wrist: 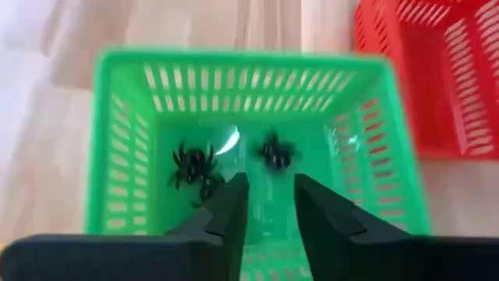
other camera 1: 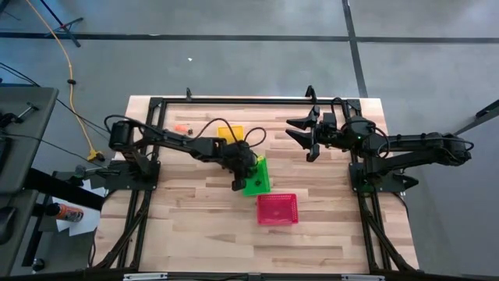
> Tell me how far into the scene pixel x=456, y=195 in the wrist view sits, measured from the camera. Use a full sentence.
From the lens, pixel x=456, y=195 in the wrist view is about 191mm away.
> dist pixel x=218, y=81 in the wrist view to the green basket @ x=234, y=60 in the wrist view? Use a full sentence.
Measured point to point, pixel x=218, y=81 in the wrist view and the green basket @ x=234, y=60 in the wrist view are 18mm apart.
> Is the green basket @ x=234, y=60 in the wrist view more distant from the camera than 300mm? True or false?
False
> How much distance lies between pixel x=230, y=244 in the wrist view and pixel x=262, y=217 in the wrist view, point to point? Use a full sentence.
As the crow flies, pixel x=230, y=244 in the wrist view to pixel x=262, y=217 in the wrist view is 99mm.
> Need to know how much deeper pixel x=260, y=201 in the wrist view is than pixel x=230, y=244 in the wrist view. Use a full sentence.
The depth gap between pixel x=230, y=244 in the wrist view and the farther pixel x=260, y=201 in the wrist view is 99mm.
